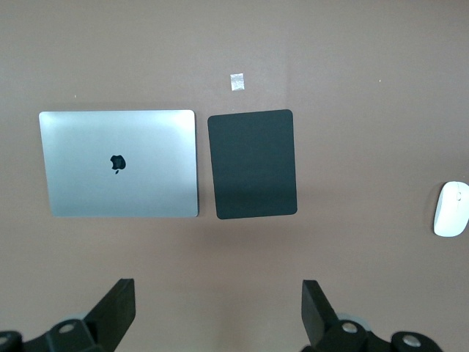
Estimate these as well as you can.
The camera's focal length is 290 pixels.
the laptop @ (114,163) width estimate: 20.9 cm
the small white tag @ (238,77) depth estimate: 53.0 cm
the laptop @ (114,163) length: 30.3 cm
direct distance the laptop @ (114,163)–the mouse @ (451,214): 66.5 cm
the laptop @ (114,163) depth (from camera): 55.4 cm
